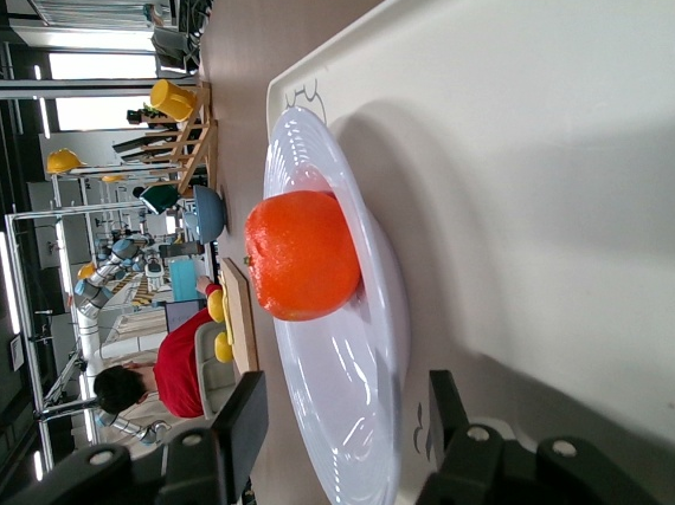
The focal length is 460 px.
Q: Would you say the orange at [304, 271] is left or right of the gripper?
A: Left, I think.
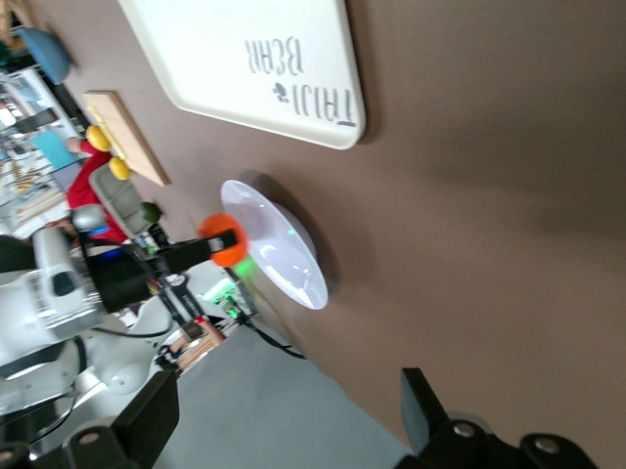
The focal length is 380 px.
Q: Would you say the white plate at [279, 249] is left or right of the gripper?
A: Left, I think.
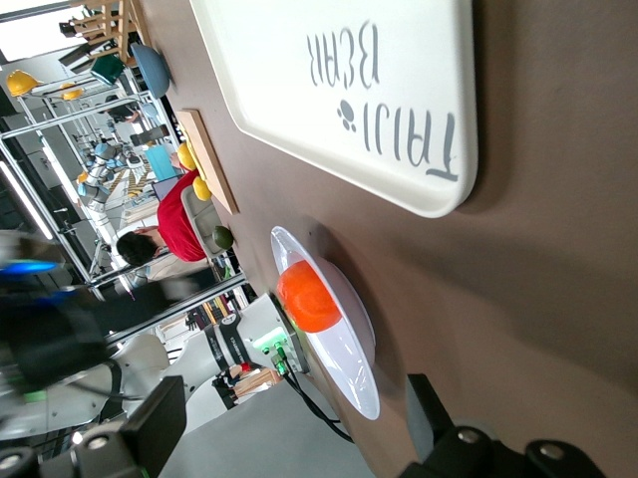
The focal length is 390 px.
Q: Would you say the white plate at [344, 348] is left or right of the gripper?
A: Right, I think.
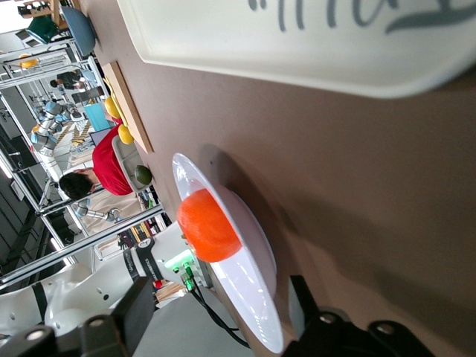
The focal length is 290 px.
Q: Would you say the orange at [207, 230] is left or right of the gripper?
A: Left, I think.
